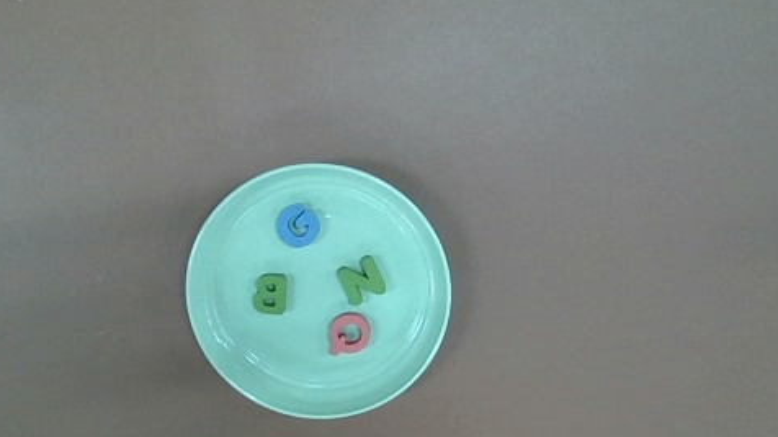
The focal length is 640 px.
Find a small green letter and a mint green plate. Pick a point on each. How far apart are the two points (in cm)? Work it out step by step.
Small green letter: pixel (370, 280), depth ≈ 49.1 cm
Mint green plate: pixel (281, 359), depth ≈ 50.8 cm
Difference across the image ≈ 9.5 cm
Depth difference = 50.8 - 49.1 = 1.7 cm
Distance = sqrt(difference across the image^2 + depth difference^2) = sqrt(9.5^2 + 1.7^2) = 9.7 cm
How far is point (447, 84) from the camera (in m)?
0.457
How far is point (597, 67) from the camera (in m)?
0.457
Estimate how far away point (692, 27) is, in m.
0.451
